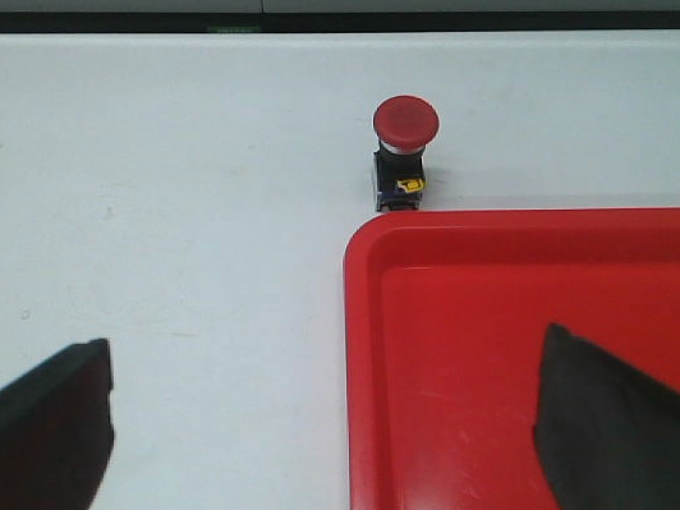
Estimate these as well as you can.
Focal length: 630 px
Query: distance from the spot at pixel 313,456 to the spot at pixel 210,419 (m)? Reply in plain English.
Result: The spot at pixel 313,456 and the spot at pixel 210,419 are 0.062m apart.
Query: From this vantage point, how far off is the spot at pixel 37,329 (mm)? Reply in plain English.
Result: The spot at pixel 37,329 appears at a camera distance of 383mm.
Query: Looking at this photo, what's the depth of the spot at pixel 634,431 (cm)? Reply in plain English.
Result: Looking through the camera, the spot at pixel 634,431 is about 8.1cm away.
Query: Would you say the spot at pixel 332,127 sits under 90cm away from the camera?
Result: yes
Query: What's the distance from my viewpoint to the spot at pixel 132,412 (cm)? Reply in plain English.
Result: The range from the camera to the spot at pixel 132,412 is 36.1cm.
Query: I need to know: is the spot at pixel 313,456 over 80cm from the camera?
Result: no
